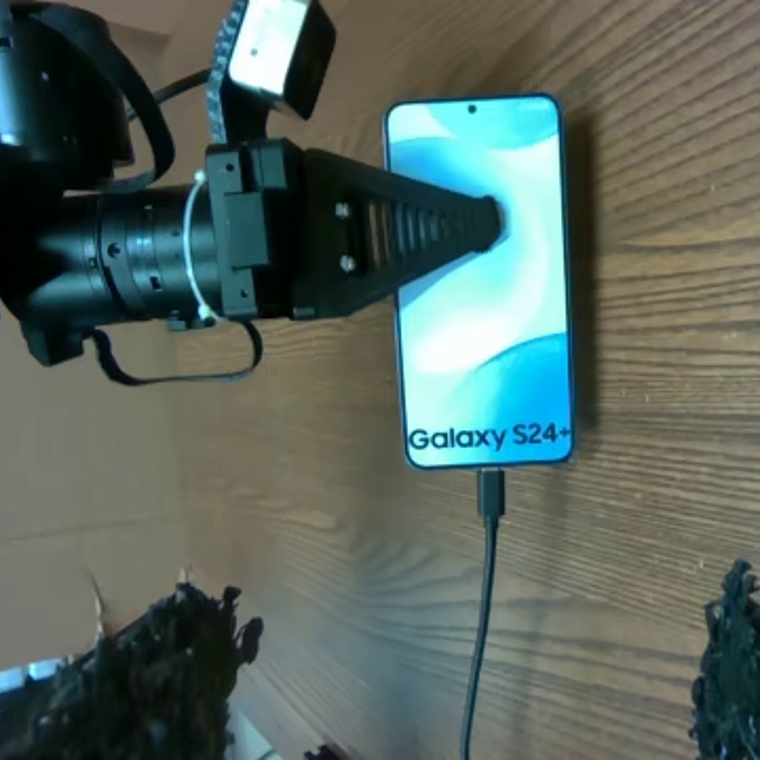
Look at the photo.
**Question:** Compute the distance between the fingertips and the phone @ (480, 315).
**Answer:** roughly 21.1 centimeters

